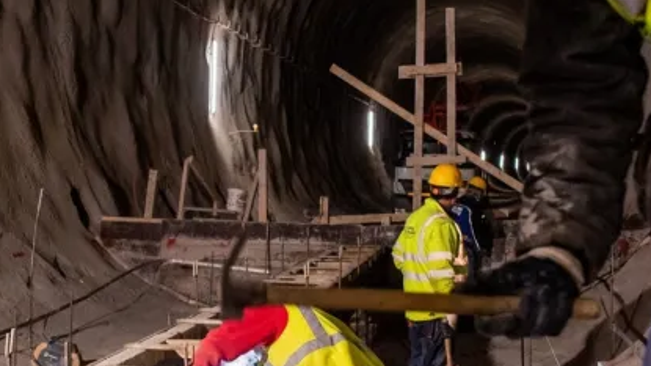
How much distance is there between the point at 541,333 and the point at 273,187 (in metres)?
13.7

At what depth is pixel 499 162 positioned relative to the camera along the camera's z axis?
31170 millimetres

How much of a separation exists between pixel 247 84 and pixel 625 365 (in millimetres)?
8770

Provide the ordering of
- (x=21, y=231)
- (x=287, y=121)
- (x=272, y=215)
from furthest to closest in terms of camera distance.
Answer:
(x=287, y=121)
(x=272, y=215)
(x=21, y=231)

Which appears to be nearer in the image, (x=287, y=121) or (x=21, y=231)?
(x=21, y=231)

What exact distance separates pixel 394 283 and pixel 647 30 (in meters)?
10.4

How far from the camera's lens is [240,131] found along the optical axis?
15.0m

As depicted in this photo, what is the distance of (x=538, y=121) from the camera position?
2473mm

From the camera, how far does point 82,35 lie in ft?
35.0

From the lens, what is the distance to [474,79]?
27521 mm

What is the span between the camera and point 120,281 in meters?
9.59

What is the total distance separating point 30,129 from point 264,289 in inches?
318

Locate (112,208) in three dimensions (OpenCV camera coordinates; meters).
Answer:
(-2.15, 0.25, 10.33)

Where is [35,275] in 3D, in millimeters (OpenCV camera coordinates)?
(-2374, 756, 8345)

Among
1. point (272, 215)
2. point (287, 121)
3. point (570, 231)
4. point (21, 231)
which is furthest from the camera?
point (287, 121)

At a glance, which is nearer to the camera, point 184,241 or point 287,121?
point 184,241

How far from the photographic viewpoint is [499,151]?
1219 inches

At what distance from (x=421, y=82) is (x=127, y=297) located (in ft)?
17.3

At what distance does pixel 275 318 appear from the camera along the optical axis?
494 cm

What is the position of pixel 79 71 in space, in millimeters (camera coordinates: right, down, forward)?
(-2555, -1154, 10618)

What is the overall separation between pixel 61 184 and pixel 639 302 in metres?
5.40

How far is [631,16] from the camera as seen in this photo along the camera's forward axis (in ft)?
7.34
